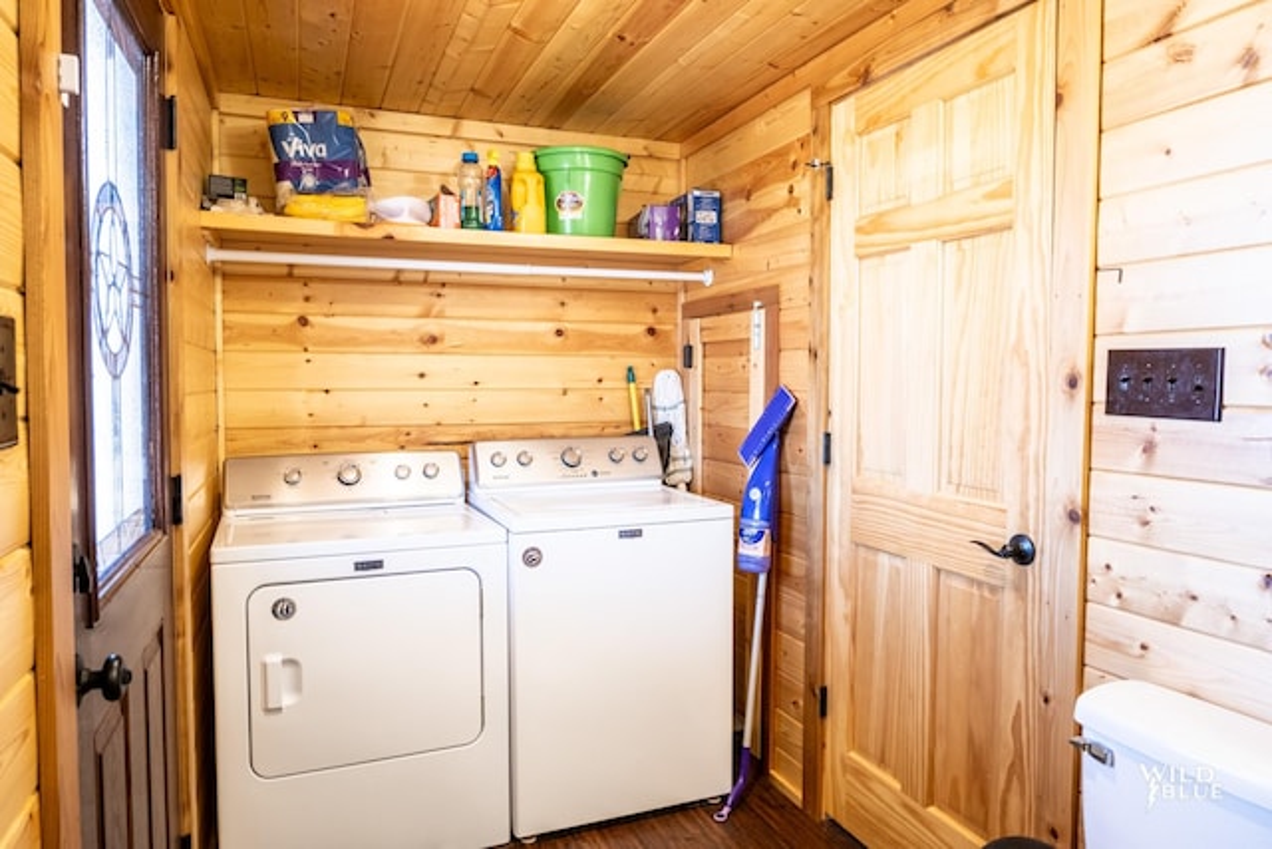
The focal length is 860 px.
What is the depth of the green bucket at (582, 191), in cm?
269.1
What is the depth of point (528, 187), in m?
2.69
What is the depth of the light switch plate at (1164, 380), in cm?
144.5
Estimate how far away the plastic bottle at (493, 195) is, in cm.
265.0
